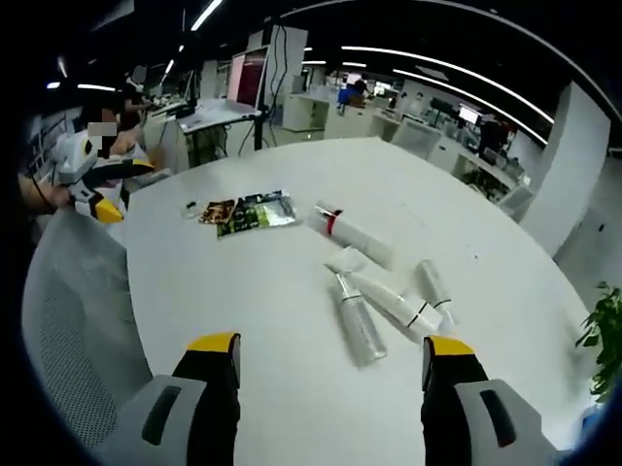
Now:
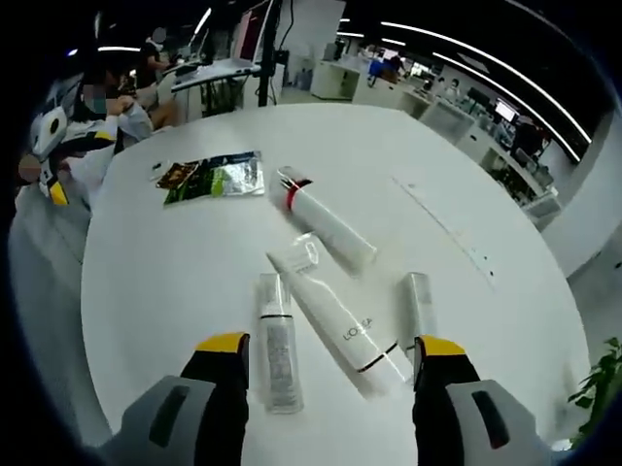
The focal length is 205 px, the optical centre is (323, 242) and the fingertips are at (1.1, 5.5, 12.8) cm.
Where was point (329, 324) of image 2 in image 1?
[382, 300]
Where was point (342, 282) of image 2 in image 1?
[381, 273]
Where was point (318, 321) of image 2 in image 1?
[374, 300]
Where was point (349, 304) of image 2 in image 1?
[390, 286]
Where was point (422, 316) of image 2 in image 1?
[436, 286]
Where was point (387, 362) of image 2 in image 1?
[421, 319]
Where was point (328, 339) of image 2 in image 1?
[383, 309]
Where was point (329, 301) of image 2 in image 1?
[378, 286]
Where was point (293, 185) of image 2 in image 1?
[330, 215]
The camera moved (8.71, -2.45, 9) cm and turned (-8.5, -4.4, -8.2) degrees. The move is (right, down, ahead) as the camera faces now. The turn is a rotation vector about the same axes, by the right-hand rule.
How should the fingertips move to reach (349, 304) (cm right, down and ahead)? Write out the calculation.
Match in image 1: (390, 286)
Lens distortion: too large to triangulate
Estimated depth ≈ 18.3 cm
Right of the camera ≈ 2.4 cm
Down from the camera ≈ 5.8 cm
Offset = (right, down, depth) - fingertips = (2.4, 5.8, 18.3) - (1.1, 5.5, 12.8) = (1.3, 0.3, 5.5) cm
Would the fingertips close on that exact spot? no
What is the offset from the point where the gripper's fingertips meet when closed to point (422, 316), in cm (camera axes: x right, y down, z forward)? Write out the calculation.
Match in image 1: (436, 286)
Lens distortion: large, but it mostly cancels out here
Corrected for the turn = (436, 286) rotated by (8.5, 4.4, 8.2) degrees = (448, 273)
Shift in y = 273 - 316 = -43 px
Pixels from centre = 273 - 242 = 31 px
Depth = (focal length × move down - pixels from centre × move ahead) / shift = (205 × (-2.45) - 31 × 9) / (-43) = (-502.25 - 279) / (-43) = -781.25 / (-43) = 18.2 cm
Right of the camera ≈ 10.1 cm
Down from the camera ≈ 7.6 cm
Offset = (right, down, depth) - fingertips = (10.1, 7.6, 18.2) - (1.1, 5.5, 12.8) = (9.0, 2.1, 5.4) cm
Would the fingertips close on that exact spot? no
